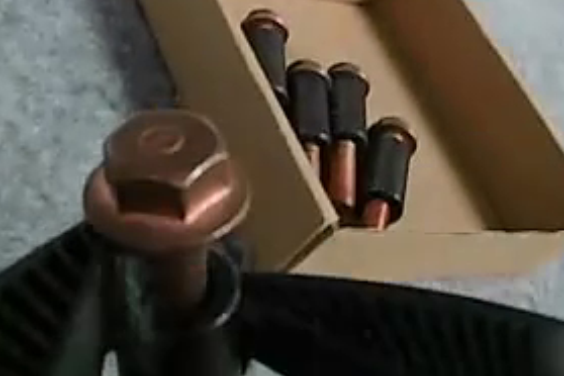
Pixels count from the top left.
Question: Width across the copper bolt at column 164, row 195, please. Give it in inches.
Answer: 0.7 inches.

